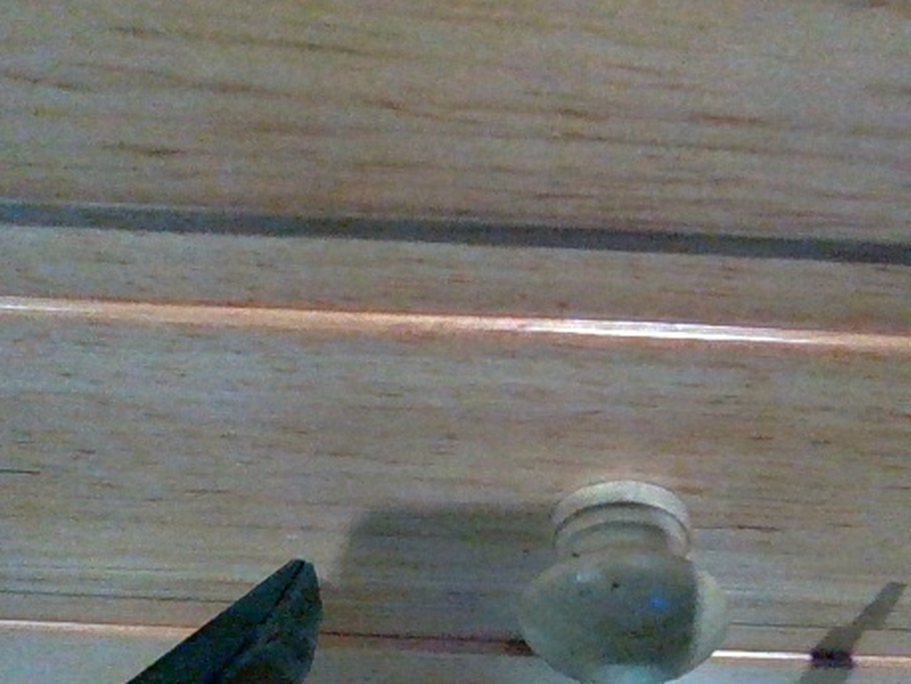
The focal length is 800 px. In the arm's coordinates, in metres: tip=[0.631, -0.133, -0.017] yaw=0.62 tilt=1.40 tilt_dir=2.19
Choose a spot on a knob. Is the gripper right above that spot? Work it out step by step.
Knob: pixel (621, 607)
Going straight down, the gripper lands at: (631, 595)
Offset right in the image ~ -0.003 m
Offset up in the image ~ -0.010 m
Image right, in the arm's axes = (cos(yaw), sin(yaw)) = (cos(0.62), sin(0.62)) = (0.814, 0.581)
Image up, in the arm's axes = (-sin(yaw), cos(yaw)) = (-0.581, 0.814)
Move = offset right * image right + offset up * image up = -0.003 * (0.814, 0.581) + (-0.010) * (-0.581, 0.814) = (0.003, -0.010) m
Goal = tip + move = (0.631, -0.133) + (0.003, -0.010) = (0.634, -0.143) m
Distance to move = sqrt(0.003**2 + (-0.010)**2) = 0.010 m
Lined up (within 0.02 m)? 0.010 < 0.02, so yes
